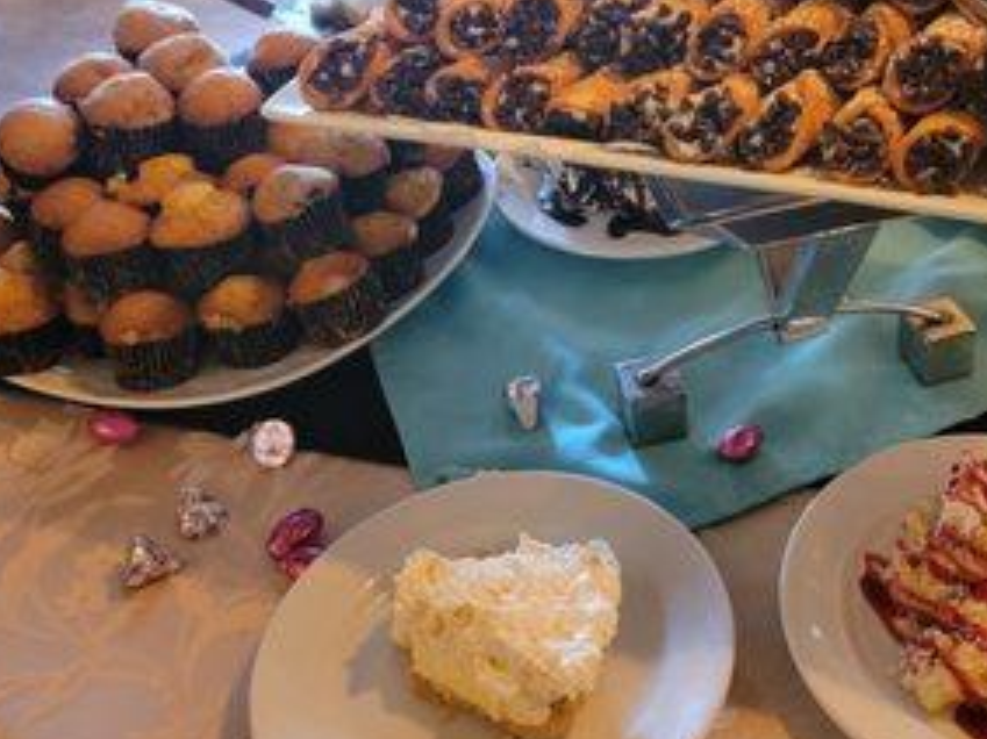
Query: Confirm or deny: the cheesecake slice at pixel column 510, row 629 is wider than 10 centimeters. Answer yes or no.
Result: No.
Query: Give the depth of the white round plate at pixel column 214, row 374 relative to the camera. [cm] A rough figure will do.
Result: Roughly 91 centimeters.
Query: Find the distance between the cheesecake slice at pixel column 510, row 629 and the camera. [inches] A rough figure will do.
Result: Close to 28 inches.
